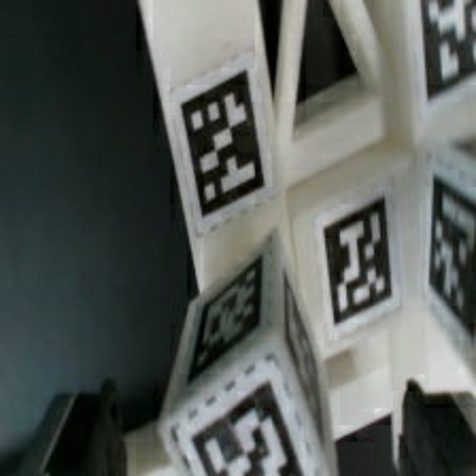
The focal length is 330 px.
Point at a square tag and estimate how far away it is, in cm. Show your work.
Pixel: (219, 115)
Edge pixels: (181, 150), (267, 137)
Apparent size = √((267 − 181)² + (150 − 137)²) = 87 px
True size ≈ 2.6 cm
Distance from the camera = focal length × true size / apparent size = 330 × 2.6 / 87 = 9.9 cm
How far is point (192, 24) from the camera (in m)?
0.09
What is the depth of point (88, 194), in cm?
19.5
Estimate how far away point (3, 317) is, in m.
0.20
